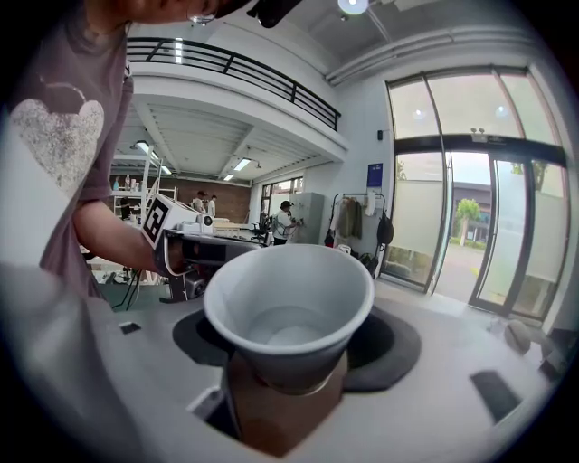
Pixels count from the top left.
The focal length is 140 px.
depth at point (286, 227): 9.7 feet
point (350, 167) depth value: 8.6 feet
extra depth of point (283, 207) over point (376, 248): 3.5 feet
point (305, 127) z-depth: 6.9 feet
